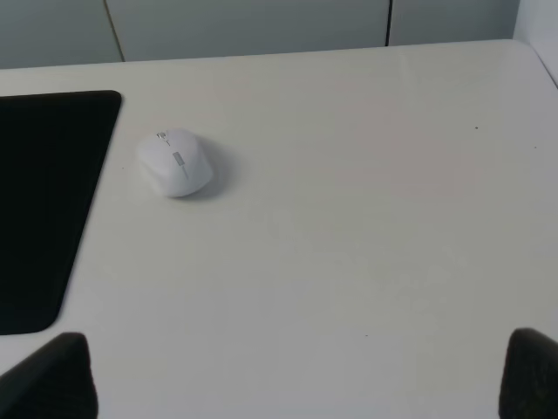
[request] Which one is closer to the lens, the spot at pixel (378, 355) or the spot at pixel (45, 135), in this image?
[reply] the spot at pixel (378, 355)
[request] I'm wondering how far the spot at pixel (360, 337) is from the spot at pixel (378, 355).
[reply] about 1.9 centimetres
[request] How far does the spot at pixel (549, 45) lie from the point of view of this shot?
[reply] about 60.9 centimetres
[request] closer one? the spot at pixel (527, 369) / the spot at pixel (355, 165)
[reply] the spot at pixel (527, 369)
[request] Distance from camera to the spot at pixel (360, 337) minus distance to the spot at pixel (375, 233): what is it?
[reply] about -6.3 centimetres
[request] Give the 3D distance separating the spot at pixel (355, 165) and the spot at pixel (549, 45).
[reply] about 29.1 centimetres
